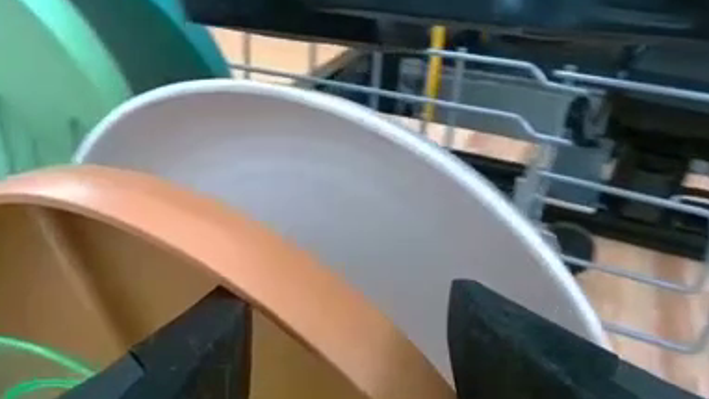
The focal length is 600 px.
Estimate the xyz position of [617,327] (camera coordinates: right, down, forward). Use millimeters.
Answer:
(169, 84, 413)

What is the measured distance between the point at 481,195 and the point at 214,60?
0.261 meters

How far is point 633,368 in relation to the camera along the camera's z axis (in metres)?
0.074

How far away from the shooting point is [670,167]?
51.8cm

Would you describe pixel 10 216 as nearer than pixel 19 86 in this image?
Yes

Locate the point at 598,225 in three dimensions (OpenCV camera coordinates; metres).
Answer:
(0.207, 0.023, 0.546)

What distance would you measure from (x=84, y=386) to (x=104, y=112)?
0.253m

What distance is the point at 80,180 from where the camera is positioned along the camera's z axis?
11.4cm

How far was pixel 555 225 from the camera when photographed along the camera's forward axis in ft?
1.657

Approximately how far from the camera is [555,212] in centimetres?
56.1

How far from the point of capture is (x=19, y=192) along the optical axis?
0.381ft

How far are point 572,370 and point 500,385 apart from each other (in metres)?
0.015

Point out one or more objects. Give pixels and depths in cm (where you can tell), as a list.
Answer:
- tan plate [166,283]
- white plate [368,218]: 15.7 cm

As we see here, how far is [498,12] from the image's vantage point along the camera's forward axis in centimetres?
10.2

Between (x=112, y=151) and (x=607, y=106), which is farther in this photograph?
(x=607, y=106)

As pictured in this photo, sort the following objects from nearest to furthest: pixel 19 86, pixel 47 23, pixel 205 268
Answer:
pixel 205 268
pixel 47 23
pixel 19 86

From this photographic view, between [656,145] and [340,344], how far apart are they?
0.499 metres

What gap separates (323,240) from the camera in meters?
0.163
